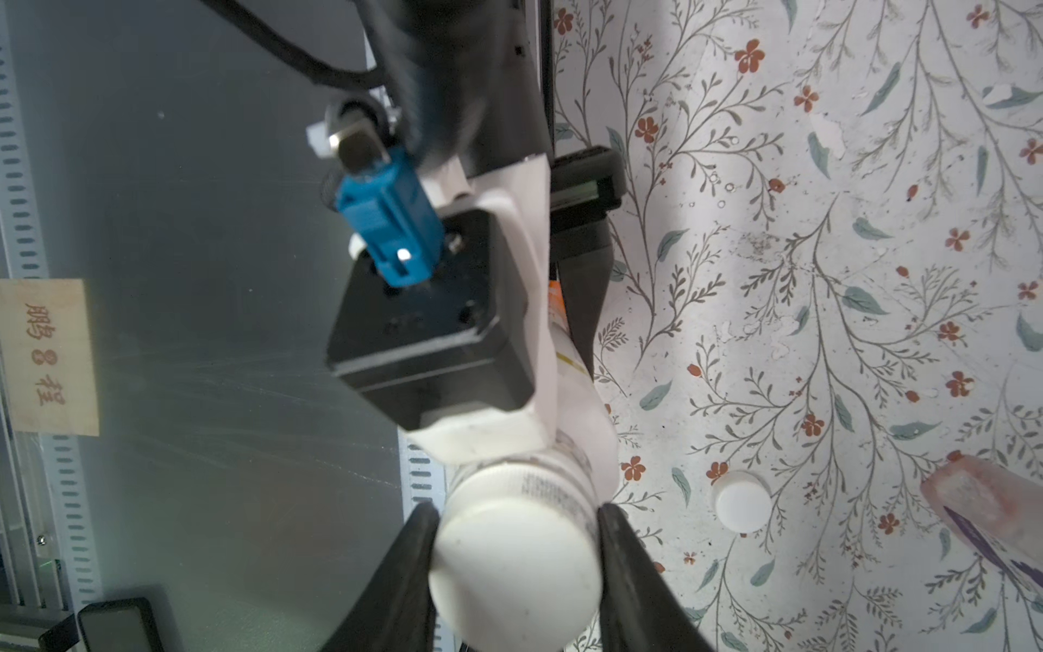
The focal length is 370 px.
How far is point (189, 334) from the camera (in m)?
0.329
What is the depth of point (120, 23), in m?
0.303
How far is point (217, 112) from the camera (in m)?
0.301
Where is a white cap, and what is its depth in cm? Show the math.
Position in the image: (740, 496)
Endpoints: (716, 514), (767, 489)
Size in the image = sqrt((767 - 716)^2 + (514 - 489)^2) = 57 px
True size: about 4.0 cm
Distance = focal length * true size / size in the image = 370 * 4.0 / 57 = 26.0 cm
